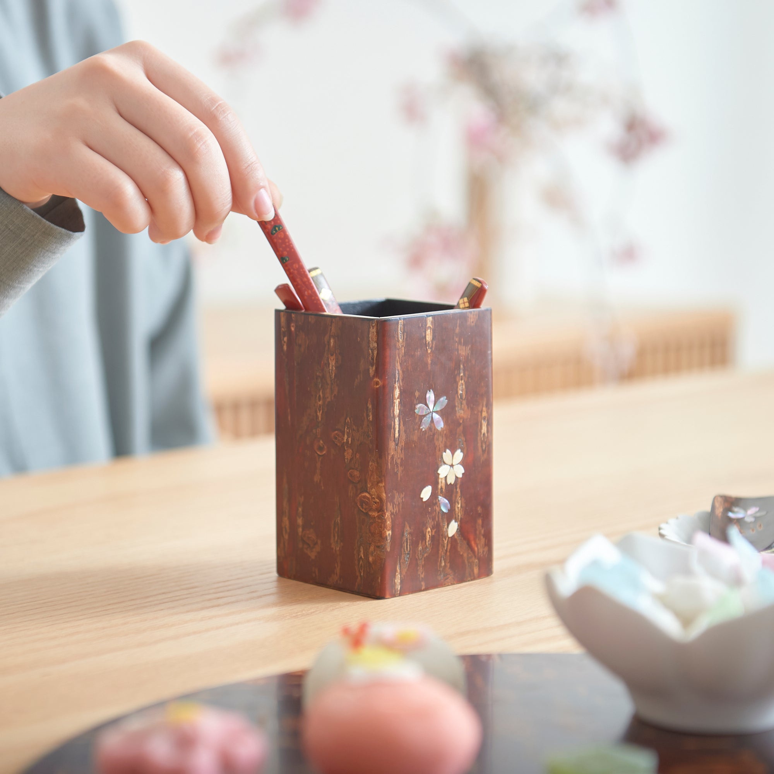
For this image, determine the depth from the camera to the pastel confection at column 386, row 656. Approximately 43.1 centimeters.
